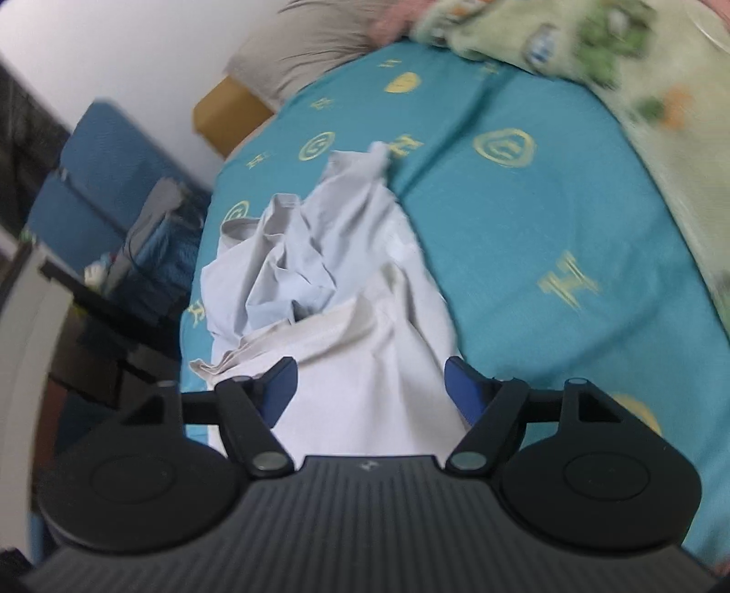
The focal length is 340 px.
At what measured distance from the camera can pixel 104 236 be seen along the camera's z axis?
1.103 m

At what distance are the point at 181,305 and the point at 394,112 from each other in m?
0.926

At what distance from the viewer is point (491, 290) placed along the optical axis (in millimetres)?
259

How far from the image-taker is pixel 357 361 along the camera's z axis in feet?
0.852

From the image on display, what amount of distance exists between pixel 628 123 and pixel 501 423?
0.336 m

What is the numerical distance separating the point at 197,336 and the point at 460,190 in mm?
412

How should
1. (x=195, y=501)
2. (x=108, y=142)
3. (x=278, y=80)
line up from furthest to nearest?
(x=108, y=142) → (x=278, y=80) → (x=195, y=501)

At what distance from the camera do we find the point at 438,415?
20.2cm

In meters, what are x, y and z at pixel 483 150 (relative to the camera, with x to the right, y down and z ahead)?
(0.134, -0.158, 0.369)

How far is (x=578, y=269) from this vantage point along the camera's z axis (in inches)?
9.06

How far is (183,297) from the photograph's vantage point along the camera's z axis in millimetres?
1003

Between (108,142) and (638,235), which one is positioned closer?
(638,235)

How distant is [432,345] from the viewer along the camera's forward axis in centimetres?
23.4

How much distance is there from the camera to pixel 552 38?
317 millimetres

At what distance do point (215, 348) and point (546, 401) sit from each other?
385mm

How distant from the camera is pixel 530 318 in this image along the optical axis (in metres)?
0.227

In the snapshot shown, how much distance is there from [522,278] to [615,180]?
145 mm

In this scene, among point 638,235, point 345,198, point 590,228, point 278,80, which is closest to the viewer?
point 638,235

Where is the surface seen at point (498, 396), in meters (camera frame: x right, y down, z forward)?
(0.034, 0.030, 0.083)

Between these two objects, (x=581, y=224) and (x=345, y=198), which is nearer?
(x=581, y=224)

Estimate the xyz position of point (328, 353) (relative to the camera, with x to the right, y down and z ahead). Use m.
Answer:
(-0.036, 0.057, 0.275)

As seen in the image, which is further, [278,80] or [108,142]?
[108,142]

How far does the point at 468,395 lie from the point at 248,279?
302mm
